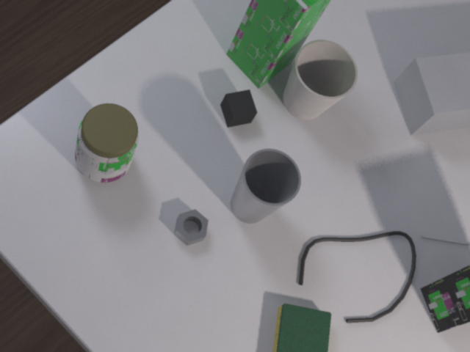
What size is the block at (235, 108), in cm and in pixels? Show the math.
Real span ≈ 4.6 cm
Edge pixels: (222, 113), (254, 103)
Span in pixels = √((254 − 222)² + (113 − 103)²) = 34 px
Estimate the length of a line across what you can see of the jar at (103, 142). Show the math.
Real span ≈ 7.1 cm
Edge pixels: (77, 138), (136, 147)
Span in pixels = √((136 − 77)² + (147 − 138)²) = 60 px
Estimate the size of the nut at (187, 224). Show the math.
Real span ≈ 4.2 cm
Edge pixels: (178, 216), (203, 238)
Span in pixels = √((203 − 178)² + (238 − 216)²) = 33 px
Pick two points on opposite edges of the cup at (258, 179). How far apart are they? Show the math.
Real span ≈ 7.0 cm
Edge pixels: (246, 160), (277, 208)
Span in pixels = √((277 − 246)² + (208 − 160)²) = 57 px
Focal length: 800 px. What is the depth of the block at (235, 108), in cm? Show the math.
Distance from the camera = focal length × real span ÷ span in pixels = 800 × 4.6 ÷ 34 = 108.2 cm
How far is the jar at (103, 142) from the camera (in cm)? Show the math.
Distance from the camera = focal length × real span ÷ span in pixels = 800 × 7.1 ÷ 60 = 94.7 cm
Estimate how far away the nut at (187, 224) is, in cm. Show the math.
Distance from the camera = focal length × real span ÷ span in pixels = 800 × 4.2 ÷ 33 = 101.8 cm
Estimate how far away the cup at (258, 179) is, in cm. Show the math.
Distance from the camera = focal length × real span ÷ span in pixels = 800 × 7.0 ÷ 57 = 98.2 cm
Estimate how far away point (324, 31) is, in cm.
119.2
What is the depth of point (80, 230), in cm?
100.1
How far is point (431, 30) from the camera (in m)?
1.241
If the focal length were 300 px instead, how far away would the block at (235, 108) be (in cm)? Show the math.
Distance from the camera = focal length × real span ÷ span in pixels = 300 × 4.6 ÷ 34 = 40.6 cm
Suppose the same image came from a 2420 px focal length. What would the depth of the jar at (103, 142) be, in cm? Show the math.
Distance from the camera = focal length × real span ÷ span in pixels = 2420 × 7.1 ÷ 60 = 286.4 cm
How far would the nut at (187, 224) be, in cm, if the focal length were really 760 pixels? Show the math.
Distance from the camera = focal length × real span ÷ span in pixels = 760 × 4.2 ÷ 33 = 96.7 cm
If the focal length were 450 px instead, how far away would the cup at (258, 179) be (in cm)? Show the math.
Distance from the camera = focal length × real span ÷ span in pixels = 450 × 7.0 ÷ 57 = 55.3 cm
